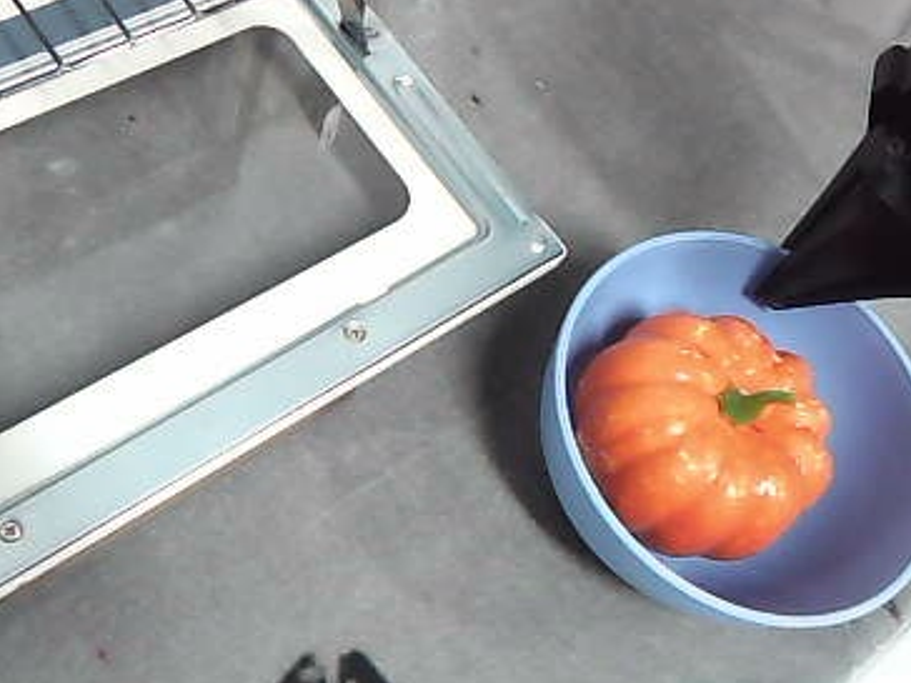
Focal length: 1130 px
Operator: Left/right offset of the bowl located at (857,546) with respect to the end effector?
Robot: right 17.3cm
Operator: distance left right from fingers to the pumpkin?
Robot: right 11.6cm
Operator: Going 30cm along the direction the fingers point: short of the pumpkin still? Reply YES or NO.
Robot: NO
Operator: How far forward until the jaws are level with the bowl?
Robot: 22.4cm
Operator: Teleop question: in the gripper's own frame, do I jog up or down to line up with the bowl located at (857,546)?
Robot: down
